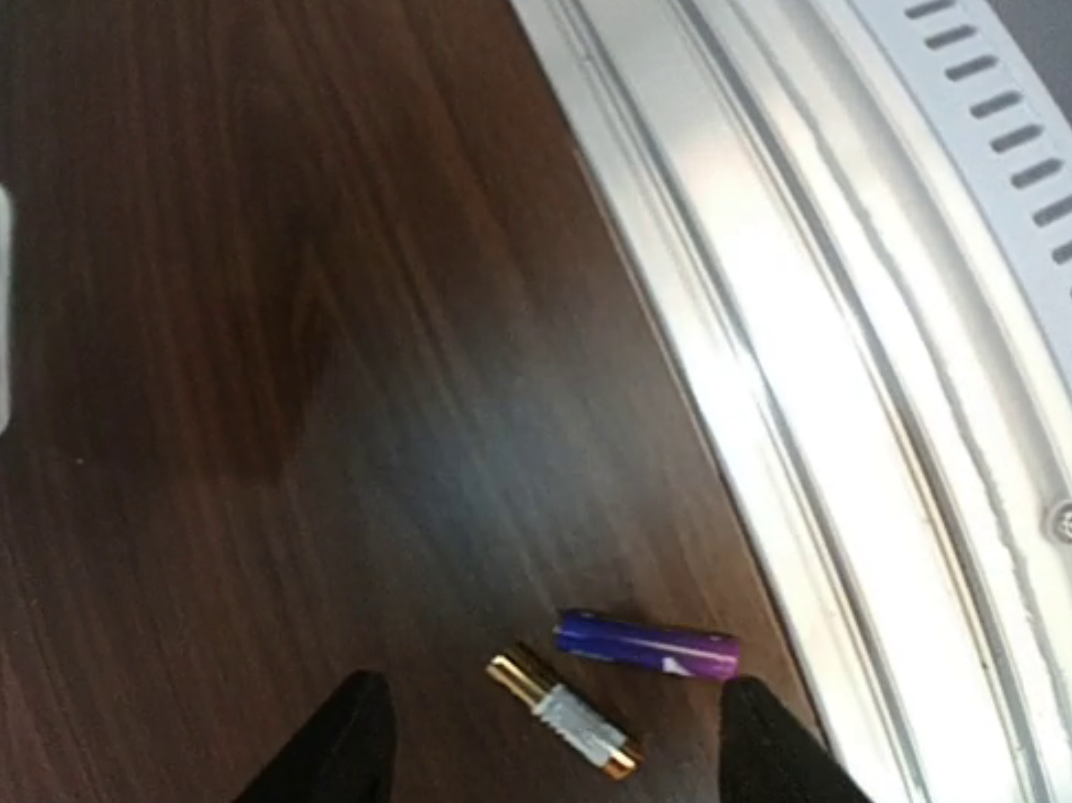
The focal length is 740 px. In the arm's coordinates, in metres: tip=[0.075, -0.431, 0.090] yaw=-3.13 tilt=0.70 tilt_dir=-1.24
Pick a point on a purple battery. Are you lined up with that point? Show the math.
Purple battery: at (683, 652)
Going straight down, the gripper lands at: (637, 623)
Offset right in the picture ≈ 0.011 m
Offset up in the picture ≈ -0.006 m
Picture right, in the arm's axes = (cos(yaw), sin(yaw)) = (cos(-3.13), sin(-3.13)) = (-1.000, -0.012)
Picture up, in the arm's axes = (-sin(yaw), cos(yaw)) = (0.012, -1.000)
Move = offset right × picture right + offset up × picture up = 0.011 × (-1.000, -0.012) + (-0.006) × (0.012, -1.000) = (-0.011, 0.006) m
Target = tip + move = (0.075, -0.431) + (-0.011, 0.006) = (0.064, -0.425) m
Length of the move = √((-0.011)² + 0.006²) = 0.013 m
Lined up (within 0.02 m)? 0.013 < 0.02, so yes
